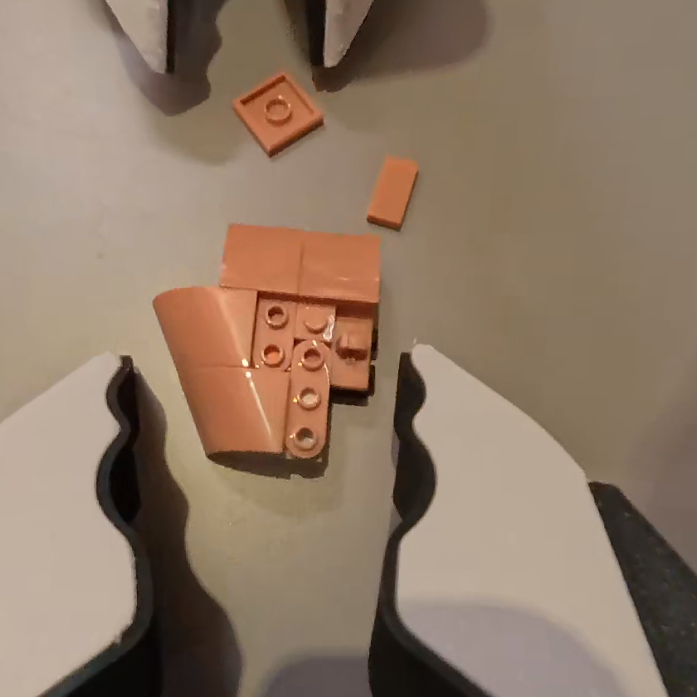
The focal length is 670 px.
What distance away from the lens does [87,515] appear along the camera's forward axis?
8.1 centimetres

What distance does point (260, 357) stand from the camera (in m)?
0.13

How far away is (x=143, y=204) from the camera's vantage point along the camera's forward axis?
0.15 metres

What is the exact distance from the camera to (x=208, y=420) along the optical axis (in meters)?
0.13

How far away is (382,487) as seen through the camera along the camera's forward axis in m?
0.14

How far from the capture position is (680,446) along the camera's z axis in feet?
0.49

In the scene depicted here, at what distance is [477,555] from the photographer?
81mm

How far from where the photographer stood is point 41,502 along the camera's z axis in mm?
83

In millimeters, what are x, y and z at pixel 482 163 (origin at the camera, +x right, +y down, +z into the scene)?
(30, -42, 167)

